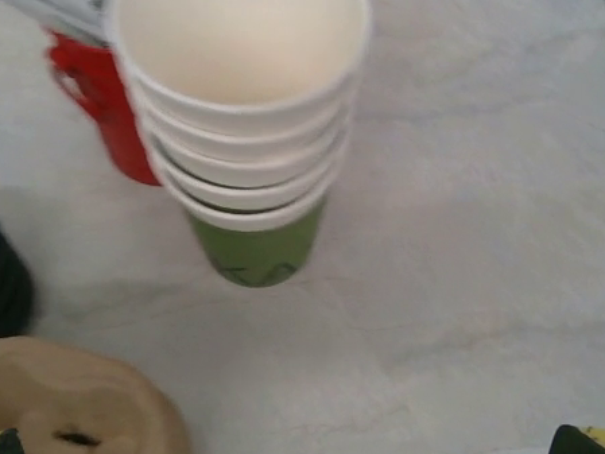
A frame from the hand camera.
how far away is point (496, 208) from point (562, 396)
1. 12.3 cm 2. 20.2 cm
1.

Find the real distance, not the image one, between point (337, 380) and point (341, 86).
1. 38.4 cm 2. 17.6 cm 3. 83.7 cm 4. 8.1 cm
2.

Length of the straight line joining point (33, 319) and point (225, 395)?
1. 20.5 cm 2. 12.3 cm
2.

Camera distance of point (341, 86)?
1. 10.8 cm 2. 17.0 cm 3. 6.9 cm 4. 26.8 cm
2.

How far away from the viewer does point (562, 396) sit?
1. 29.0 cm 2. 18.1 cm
1.

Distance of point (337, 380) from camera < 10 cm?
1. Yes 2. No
2.

